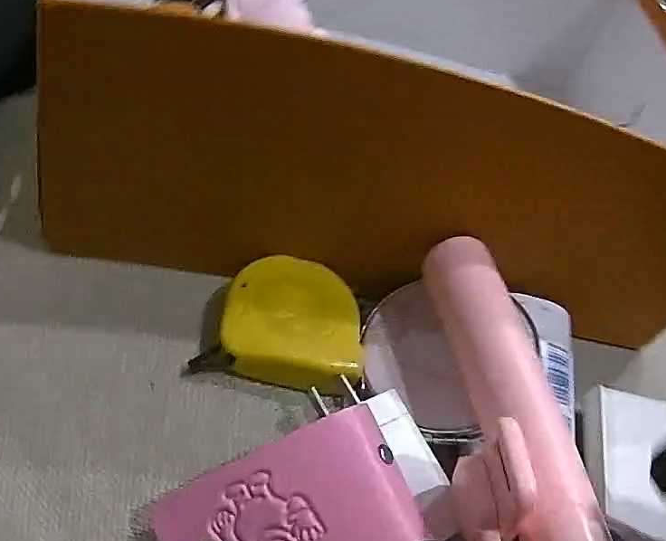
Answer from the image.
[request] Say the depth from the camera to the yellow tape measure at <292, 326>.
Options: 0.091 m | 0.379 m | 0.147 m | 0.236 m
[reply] 0.236 m
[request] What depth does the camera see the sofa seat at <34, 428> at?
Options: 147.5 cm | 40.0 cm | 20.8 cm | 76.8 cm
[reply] 20.8 cm
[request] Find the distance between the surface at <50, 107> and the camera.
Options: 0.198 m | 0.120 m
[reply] 0.198 m
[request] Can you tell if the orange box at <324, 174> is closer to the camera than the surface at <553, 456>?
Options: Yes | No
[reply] No
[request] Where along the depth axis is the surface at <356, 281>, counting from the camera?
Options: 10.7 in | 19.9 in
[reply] 10.7 in
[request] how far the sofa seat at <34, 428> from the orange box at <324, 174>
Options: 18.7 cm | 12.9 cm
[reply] 12.9 cm
